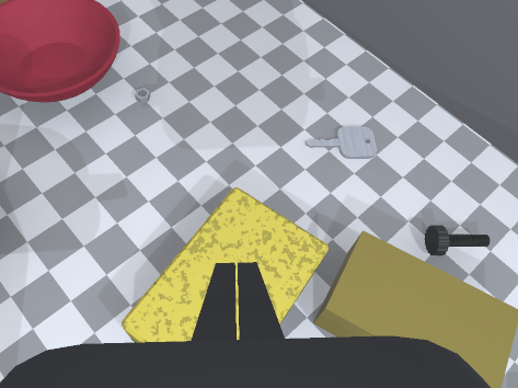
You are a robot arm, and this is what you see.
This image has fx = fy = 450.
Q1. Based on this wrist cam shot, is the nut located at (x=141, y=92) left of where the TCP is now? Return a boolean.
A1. True

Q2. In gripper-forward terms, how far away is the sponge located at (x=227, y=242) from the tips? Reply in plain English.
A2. The along-axis distance from the fingertips to the sponge located at (x=227, y=242) works out to 8.4 centimeters.

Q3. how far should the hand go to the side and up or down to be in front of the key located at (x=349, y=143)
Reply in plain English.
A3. The sideways and vertical offset from the gripper's axis to the key located at (x=349, y=143) is 8.2 centimeters right and 2.9 centimeters up.

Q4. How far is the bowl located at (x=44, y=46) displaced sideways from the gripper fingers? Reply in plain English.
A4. Measured left/right from the fingertips, the bowl located at (x=44, y=46) sits 14.5 centimeters left.

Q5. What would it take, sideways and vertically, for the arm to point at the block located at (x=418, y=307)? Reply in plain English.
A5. Getting the TCP in line with the block located at (x=418, y=307) takes 9.7 centimeters right and 4.6 centimeters down.

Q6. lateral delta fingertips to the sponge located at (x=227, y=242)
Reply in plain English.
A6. I need to move sideways to line up with the sponge located at (x=227, y=242), and the move is 0.4 centimeters left.

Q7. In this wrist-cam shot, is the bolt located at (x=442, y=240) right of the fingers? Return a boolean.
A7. True

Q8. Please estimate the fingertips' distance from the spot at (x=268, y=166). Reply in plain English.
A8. Measured at the fingertips, my distance to the spot at (x=268, y=166) is 15.9 centimeters.

